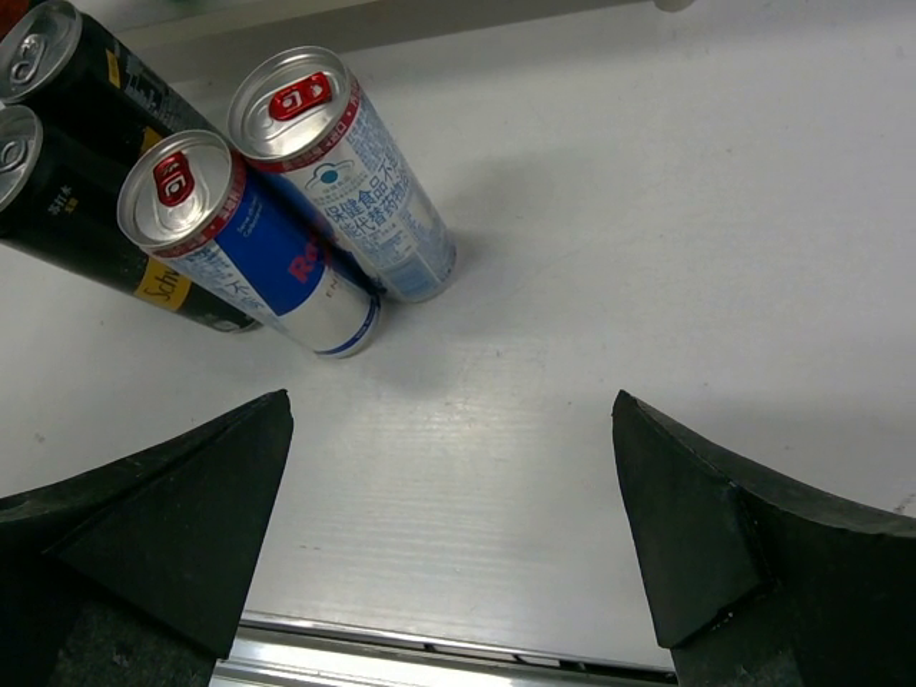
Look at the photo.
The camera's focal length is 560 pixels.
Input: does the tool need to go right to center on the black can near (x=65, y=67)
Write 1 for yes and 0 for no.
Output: 0
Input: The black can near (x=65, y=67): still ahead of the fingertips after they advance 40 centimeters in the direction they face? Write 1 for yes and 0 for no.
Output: 0
